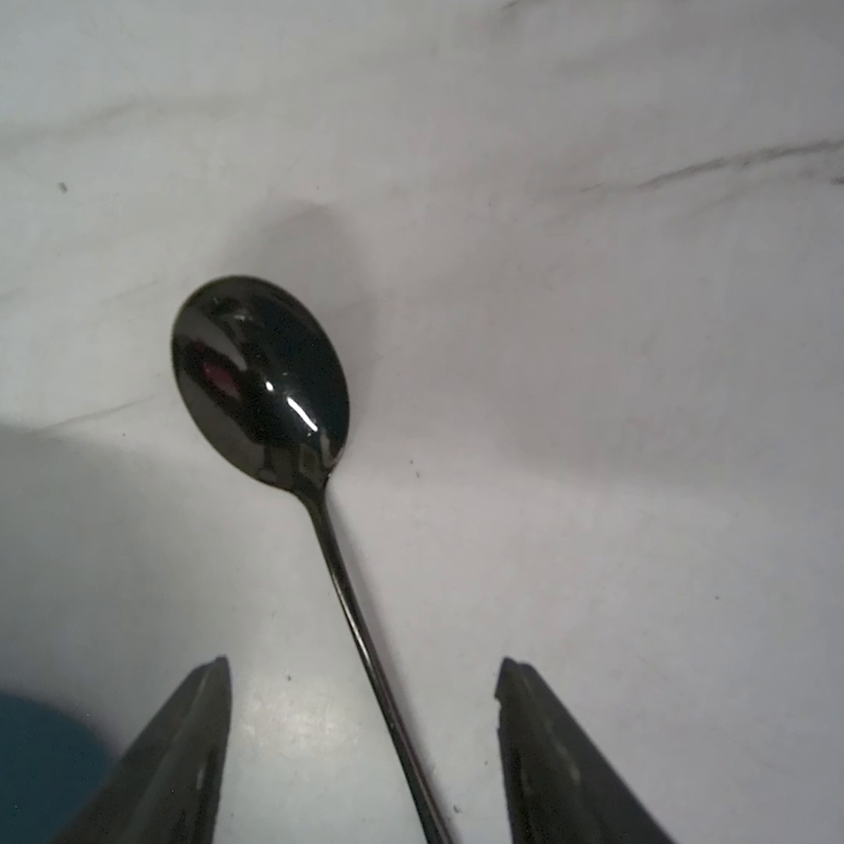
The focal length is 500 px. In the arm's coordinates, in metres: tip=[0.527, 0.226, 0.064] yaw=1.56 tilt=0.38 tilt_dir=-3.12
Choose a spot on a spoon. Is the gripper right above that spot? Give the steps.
Spoon: at (261, 379)
Where the gripper would land: (367, 594)
Offset right in the picture ≈ -0.023 m
Offset up in the picture ≈ 0.056 m
Picture right, in the arm's axes = (cos(yaw), sin(yaw)) = (cos(1.56), sin(1.56)) = (0.011, 1.000)
Picture up, in the arm's axes = (-sin(yaw), cos(yaw)) = (-1.000, 0.011)
Move = offset right × picture right + offset up × picture up = -0.023 × (0.011, 1.000) + 0.056 × (-1.000, 0.011) = (-0.056, -0.022) m
New position = tip + move = (0.527, 0.226) + (-0.056, -0.022) = (0.471, 0.204) m
Length of the move = √((-0.056)² + (-0.022)²) = 0.060 m
Lined up (within 0.02 m)? 0.060 ≥ 0.02, so no
